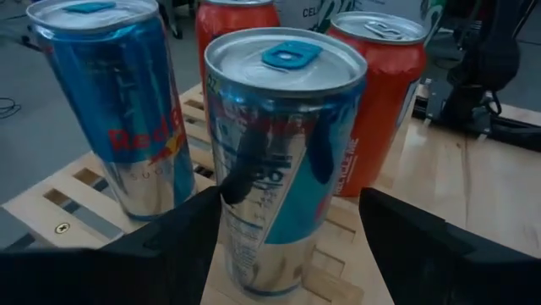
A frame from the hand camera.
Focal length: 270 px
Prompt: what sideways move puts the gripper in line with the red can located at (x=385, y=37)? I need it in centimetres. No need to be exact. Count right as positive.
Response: +5

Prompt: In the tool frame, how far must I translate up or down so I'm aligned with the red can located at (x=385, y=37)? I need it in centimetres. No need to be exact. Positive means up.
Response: +6

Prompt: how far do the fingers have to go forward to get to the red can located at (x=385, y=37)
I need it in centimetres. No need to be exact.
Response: 6

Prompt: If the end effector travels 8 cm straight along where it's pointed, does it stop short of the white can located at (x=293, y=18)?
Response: yes

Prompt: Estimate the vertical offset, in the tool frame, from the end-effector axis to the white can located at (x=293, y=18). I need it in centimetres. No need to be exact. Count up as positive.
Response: +9

